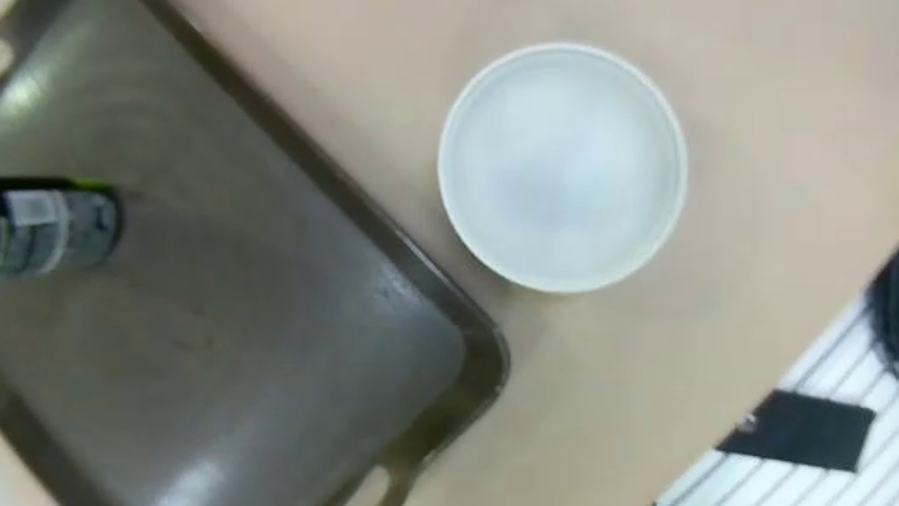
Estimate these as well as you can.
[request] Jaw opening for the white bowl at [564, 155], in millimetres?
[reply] 120 mm wide.
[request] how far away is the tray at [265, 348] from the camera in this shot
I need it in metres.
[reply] About 0.327 m.
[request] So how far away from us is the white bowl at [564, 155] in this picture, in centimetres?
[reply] 30.6 cm or so.
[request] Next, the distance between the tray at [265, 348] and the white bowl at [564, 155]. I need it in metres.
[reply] I'd say 0.191 m.
